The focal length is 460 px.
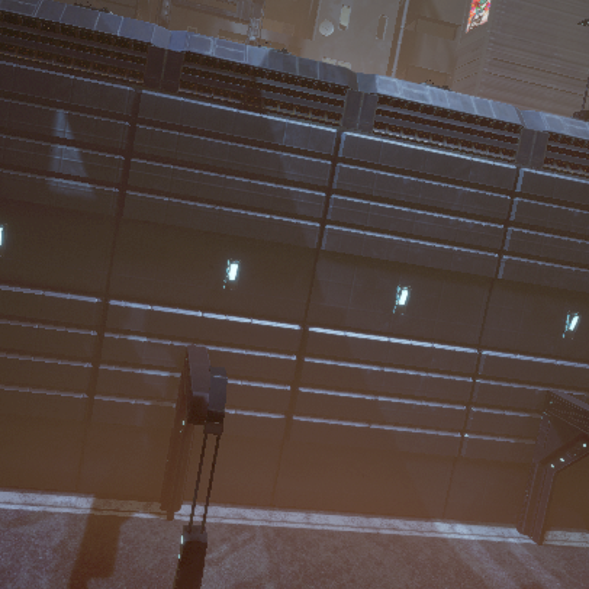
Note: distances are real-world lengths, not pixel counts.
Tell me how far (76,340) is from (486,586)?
43.7ft

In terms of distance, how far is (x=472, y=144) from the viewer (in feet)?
50.2

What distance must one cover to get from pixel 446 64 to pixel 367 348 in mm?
22075

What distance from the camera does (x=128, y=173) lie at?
12213 mm

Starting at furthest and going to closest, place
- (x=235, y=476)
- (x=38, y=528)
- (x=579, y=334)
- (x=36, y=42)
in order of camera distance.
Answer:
(x=579, y=334)
(x=235, y=476)
(x=38, y=528)
(x=36, y=42)

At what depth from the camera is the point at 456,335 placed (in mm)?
16131

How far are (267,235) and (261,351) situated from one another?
3.54m

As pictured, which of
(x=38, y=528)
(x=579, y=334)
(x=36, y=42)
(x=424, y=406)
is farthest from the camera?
(x=579, y=334)

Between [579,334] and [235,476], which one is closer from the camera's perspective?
[235,476]

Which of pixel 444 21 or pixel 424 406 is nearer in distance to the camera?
pixel 424 406

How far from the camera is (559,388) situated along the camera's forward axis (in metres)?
17.5

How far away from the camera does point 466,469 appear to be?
1722 centimetres

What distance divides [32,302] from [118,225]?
317 cm

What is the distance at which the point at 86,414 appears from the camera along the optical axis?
13510 mm

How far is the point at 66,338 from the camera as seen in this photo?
12670 millimetres

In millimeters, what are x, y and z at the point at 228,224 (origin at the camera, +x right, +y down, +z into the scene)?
(-1980, -2104, 13217)

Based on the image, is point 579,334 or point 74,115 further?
point 579,334

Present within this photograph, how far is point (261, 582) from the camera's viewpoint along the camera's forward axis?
41.2 feet

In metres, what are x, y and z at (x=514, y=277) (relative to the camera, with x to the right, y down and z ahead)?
(6.93, -0.68, 16.01)

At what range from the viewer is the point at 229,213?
13172 mm

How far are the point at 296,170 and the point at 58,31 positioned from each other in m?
7.72

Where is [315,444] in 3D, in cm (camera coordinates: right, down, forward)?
(53, 464, 1559)

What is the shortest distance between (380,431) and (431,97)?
1076 cm
